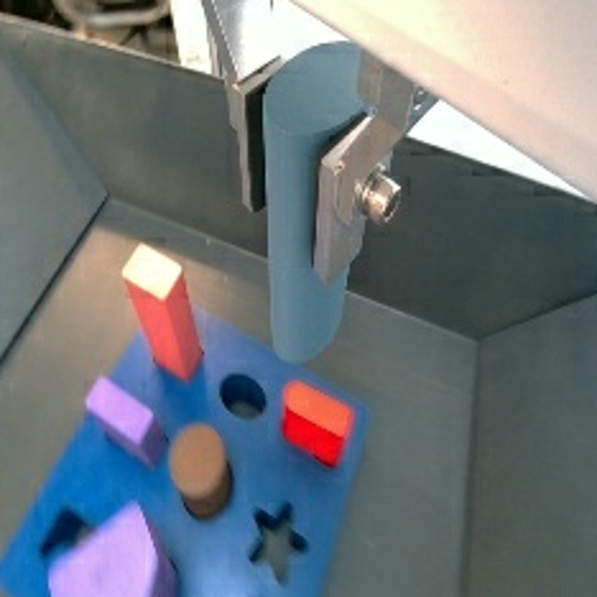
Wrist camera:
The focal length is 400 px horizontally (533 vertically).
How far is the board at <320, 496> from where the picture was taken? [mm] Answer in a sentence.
In camera coordinates, the board at <320, 496> has a depth of 330 millimeters.
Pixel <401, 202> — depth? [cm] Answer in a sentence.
The camera is separated from pixel <401, 202> by 41 centimeters.
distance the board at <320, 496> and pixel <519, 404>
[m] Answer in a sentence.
The distance of the board at <320, 496> from pixel <519, 404> is about 0.21 meters.
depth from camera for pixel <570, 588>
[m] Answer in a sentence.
Along the camera's viewing axis, pixel <570, 588> is 0.29 meters out.
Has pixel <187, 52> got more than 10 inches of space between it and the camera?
yes
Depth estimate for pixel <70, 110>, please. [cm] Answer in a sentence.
Relative to the camera, pixel <70, 110> sits at a depth of 47 centimeters.
